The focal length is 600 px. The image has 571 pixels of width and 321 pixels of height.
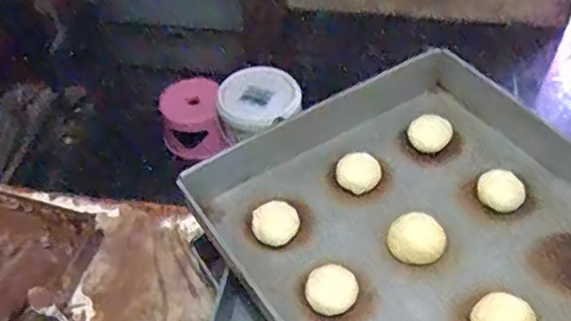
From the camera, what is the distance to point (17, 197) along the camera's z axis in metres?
0.926

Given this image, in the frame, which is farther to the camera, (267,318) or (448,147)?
(448,147)

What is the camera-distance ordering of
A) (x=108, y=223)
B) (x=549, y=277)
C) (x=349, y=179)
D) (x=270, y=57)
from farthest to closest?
(x=270, y=57), (x=108, y=223), (x=349, y=179), (x=549, y=277)

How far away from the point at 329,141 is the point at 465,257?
0.776ft

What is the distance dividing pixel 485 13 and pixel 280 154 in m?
1.806

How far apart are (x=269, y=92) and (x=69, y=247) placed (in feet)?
3.676

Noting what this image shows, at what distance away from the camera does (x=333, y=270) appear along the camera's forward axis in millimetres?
644

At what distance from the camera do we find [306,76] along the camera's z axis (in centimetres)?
235.3

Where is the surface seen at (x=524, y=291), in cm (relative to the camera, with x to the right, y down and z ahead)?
(25.2, 14.0, 62.5)

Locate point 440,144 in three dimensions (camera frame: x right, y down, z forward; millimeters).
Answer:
(194, -17, 761)

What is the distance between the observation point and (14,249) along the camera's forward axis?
876 millimetres

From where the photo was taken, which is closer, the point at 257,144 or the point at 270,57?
the point at 257,144

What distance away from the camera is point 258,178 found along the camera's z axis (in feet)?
2.509

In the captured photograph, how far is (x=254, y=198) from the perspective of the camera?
73.0cm

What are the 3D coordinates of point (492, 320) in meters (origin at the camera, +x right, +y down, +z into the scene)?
(0.207, 0.162, 0.589)

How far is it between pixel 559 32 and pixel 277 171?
6.167 ft

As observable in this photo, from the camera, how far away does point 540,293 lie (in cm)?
62.1

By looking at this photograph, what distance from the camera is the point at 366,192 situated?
0.724 m

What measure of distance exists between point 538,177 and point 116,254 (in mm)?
609

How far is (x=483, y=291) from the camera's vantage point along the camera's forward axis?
2.070 ft

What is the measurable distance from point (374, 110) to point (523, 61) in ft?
5.701

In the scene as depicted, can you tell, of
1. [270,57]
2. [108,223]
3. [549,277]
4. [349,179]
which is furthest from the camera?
[270,57]

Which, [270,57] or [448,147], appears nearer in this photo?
[448,147]
